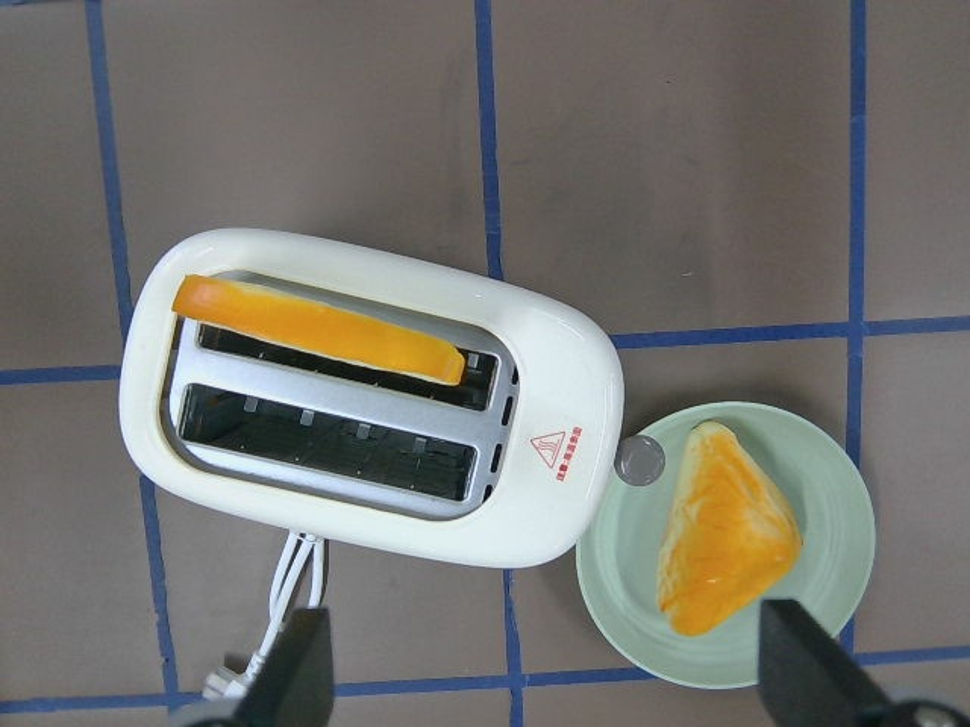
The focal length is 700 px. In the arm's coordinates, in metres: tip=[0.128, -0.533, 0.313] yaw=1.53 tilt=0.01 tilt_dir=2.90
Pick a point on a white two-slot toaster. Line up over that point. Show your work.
White two-slot toaster: pixel (482, 470)
Spot straight below the gripper: (516, 469)
Offset right in the picture ≈ -0.015 m
Offset up in the picture ≈ -0.001 m
Picture right, in the arm's axes = (cos(yaw), sin(yaw)) = (cos(1.53), sin(1.53)) = (0.041, 0.999)
Picture up, in the arm's axes = (-sin(yaw), cos(yaw)) = (-0.999, 0.041)
Move = offset right × picture right + offset up × picture up = -0.015 × (0.041, 0.999) + (-0.001) × (-0.999, 0.041) = (0.000, -0.015) m
Target = tip + move = (0.128, -0.533) + (0.000, -0.015) = (0.128, -0.548) m
Distance to move = √(0.000² + (-0.015)²) = 0.015 m
Lined up before the move (within 0.02 m)? 0.015 < 0.02, so yes
